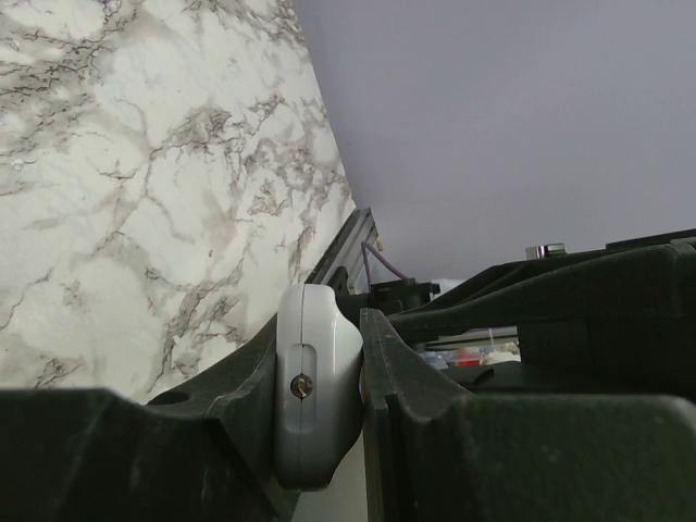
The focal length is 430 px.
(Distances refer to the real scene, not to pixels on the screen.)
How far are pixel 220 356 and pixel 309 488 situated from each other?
281 millimetres

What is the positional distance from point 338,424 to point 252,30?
1.712 feet

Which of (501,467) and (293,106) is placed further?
(293,106)

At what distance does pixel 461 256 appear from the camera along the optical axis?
0.80m

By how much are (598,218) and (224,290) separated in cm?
63.3

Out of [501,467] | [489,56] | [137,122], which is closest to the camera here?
[501,467]

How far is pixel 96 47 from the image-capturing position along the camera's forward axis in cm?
28.3

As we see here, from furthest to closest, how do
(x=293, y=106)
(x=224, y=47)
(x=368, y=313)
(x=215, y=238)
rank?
(x=293, y=106) > (x=224, y=47) > (x=215, y=238) > (x=368, y=313)

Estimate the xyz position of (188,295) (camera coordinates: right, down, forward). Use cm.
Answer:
(-12.6, 2.3, 33.1)

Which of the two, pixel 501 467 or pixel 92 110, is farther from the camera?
pixel 92 110

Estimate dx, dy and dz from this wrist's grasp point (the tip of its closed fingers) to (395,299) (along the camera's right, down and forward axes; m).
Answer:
(0.058, 0.020, 0.344)

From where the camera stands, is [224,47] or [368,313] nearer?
[368,313]

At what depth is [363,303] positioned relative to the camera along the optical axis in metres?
0.53

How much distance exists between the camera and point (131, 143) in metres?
0.30

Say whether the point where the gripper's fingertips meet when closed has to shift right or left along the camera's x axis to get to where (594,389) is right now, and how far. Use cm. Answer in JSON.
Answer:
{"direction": "right", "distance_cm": 9.2}

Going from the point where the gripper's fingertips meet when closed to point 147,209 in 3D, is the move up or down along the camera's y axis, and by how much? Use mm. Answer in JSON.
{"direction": "up", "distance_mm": 60}

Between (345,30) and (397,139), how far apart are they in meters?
0.18

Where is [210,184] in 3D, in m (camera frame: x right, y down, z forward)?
(-0.125, -0.073, 0.377)

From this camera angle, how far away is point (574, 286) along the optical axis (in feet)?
0.49

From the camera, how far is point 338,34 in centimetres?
65.9

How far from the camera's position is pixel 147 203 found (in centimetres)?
30.5

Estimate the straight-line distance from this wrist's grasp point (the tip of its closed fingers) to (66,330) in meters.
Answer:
0.18

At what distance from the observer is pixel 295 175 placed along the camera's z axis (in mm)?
544

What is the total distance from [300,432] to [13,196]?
22.1 centimetres

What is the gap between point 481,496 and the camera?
0.116 feet

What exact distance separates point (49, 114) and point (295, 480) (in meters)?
0.26

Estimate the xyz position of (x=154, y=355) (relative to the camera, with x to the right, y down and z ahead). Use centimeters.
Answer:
(-13.5, 6.1, 29.1)
